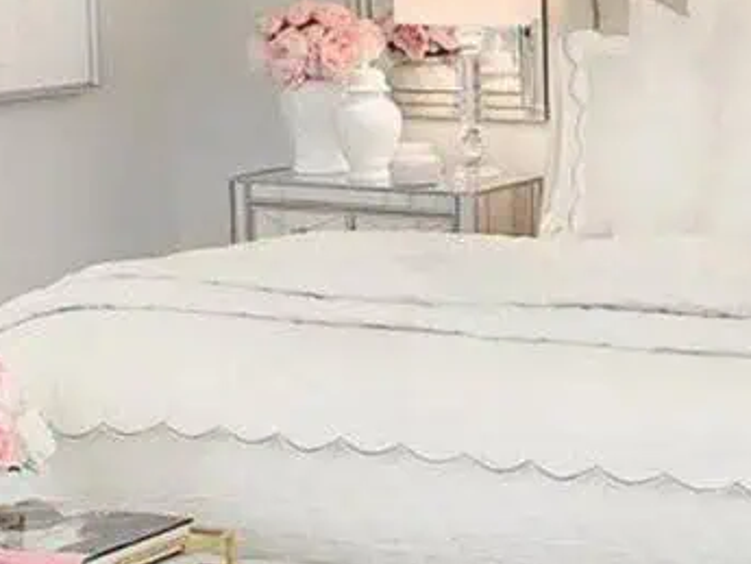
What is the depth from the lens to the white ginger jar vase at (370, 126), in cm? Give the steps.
Edge pixels: (369, 68), (369, 184)
Real span across the view ≈ 28.6 cm
Apparent span = 184 − 68 = 116 px
Focal length ≈ 2260 px
Distance = focal length × real span / apparent span = 2260 × 28.6 / 116 = 557.2 cm
